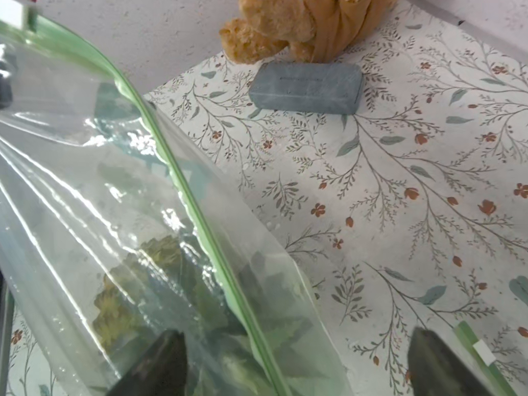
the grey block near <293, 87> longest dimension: 6.4 inches
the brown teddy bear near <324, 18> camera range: 18.8 inches
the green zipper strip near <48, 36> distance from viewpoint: 4.4 inches
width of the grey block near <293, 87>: 2.8 inches
